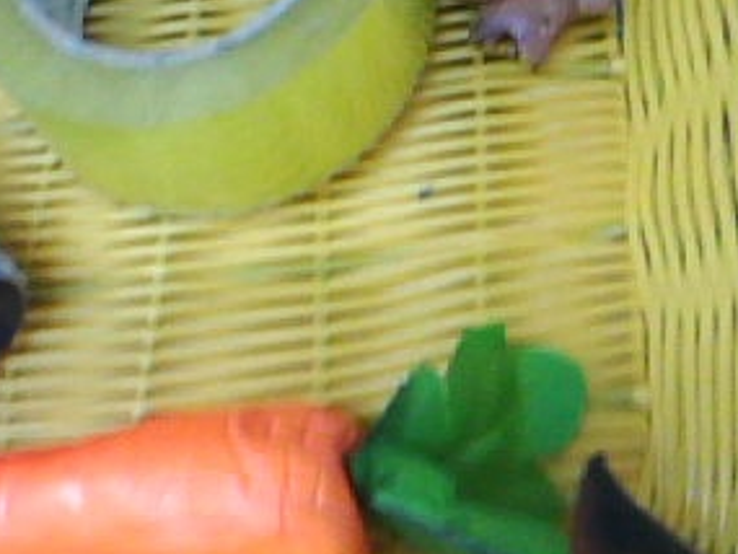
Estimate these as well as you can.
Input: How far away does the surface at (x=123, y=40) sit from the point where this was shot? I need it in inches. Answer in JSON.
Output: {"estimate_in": 13.3}
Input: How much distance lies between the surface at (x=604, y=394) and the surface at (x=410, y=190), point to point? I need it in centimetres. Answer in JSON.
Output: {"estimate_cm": 6.8}
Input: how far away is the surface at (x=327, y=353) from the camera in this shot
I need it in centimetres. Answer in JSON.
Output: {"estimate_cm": 30.2}
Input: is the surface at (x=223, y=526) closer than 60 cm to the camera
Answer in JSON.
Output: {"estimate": true}
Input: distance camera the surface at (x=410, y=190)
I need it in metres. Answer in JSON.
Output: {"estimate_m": 0.319}
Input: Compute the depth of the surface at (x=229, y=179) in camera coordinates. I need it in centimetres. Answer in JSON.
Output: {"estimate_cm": 29.2}
